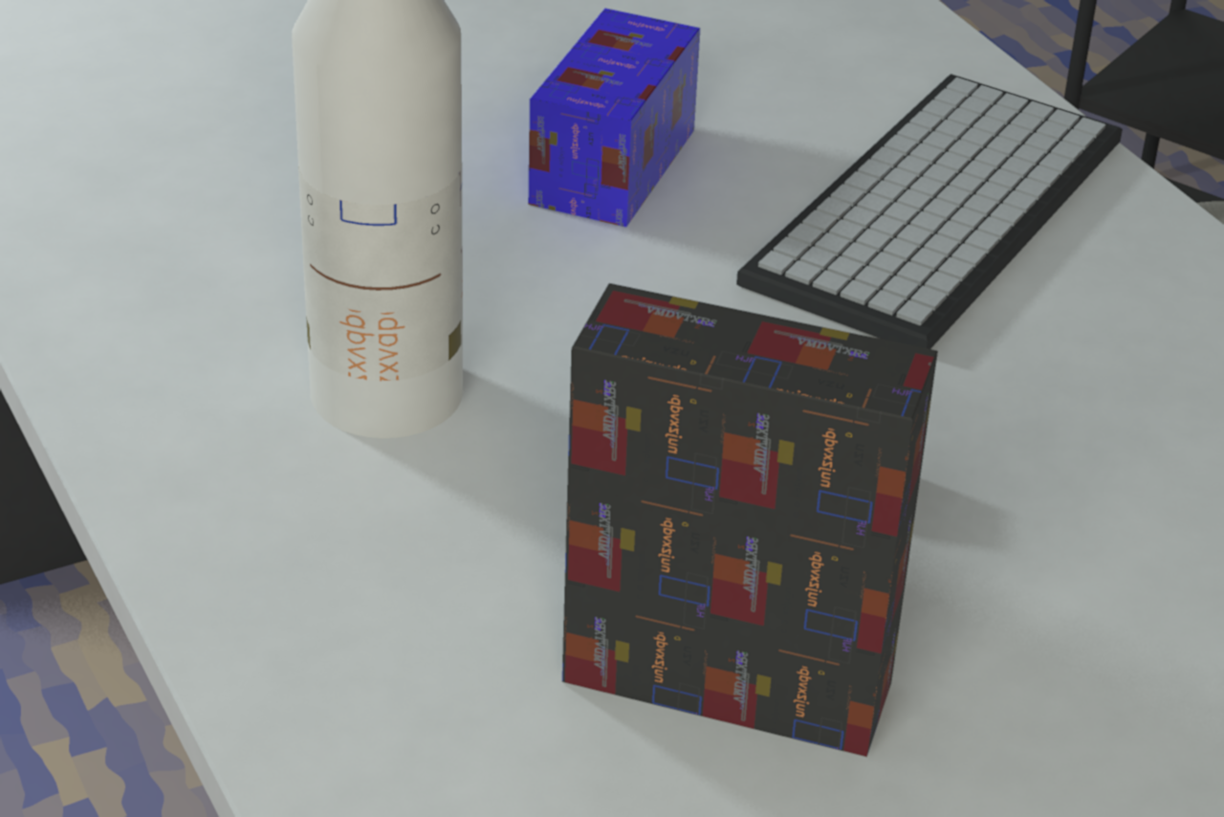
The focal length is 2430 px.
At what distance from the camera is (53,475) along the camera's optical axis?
1.356 m

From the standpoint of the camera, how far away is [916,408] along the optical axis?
3.494 ft

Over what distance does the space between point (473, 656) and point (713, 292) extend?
0.358 meters

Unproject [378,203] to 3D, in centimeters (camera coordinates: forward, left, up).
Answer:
(127.8, 12.3, 10.8)

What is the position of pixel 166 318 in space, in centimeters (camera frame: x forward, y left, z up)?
(145.8, 26.7, 5.4)

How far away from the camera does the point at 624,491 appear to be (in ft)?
3.714

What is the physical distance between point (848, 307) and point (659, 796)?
412 mm

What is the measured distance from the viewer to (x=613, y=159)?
5.011 ft

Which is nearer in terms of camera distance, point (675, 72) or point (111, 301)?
point (111, 301)

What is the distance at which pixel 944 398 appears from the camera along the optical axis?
1.419 m

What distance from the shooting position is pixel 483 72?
1.709 metres

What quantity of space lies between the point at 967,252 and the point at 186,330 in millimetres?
481

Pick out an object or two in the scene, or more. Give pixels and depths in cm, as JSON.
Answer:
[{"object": "box", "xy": [740, 514], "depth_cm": 111.9}]

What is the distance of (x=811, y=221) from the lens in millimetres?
1536

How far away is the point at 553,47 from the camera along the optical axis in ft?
5.711

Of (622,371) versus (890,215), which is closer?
(622,371)

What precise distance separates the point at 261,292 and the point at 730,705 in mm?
454

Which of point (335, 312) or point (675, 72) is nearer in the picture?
point (335, 312)
